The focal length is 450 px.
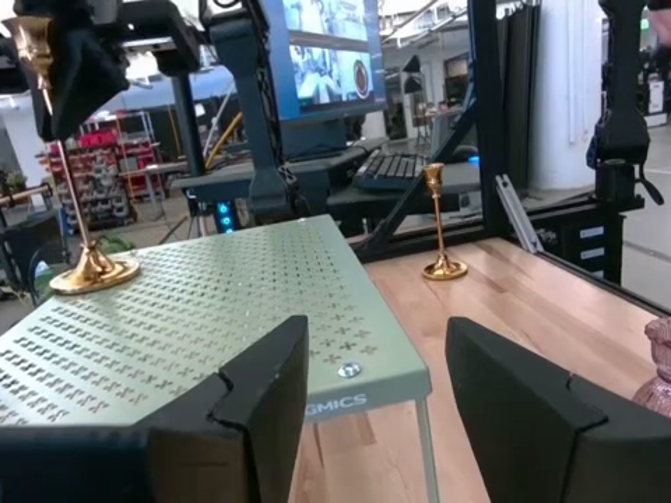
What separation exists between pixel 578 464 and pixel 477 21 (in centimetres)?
77.2

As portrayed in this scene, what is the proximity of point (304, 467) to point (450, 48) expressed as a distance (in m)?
3.605

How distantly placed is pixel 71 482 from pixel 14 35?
0.364 m

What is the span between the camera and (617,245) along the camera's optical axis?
0.862 metres

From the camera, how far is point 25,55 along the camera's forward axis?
11.91 inches

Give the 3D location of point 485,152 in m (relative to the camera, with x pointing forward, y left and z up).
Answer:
(0.780, -0.259, 0.170)

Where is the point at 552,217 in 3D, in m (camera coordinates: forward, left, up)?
(0.814, -0.393, 0.062)

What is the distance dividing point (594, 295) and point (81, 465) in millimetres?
646

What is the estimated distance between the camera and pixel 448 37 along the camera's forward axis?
338.9 centimetres

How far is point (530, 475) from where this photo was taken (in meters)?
0.069

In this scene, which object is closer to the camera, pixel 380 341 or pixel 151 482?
pixel 151 482

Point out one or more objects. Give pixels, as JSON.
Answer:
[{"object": "brass candle stick holder", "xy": [95, 268]}]

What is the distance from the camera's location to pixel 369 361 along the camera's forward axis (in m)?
0.194

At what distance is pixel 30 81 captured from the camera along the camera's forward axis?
1.054 feet

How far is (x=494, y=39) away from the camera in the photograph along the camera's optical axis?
0.710 m

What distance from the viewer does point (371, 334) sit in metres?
0.217

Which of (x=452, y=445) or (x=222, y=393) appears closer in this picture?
(x=222, y=393)

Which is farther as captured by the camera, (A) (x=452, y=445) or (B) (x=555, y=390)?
(A) (x=452, y=445)
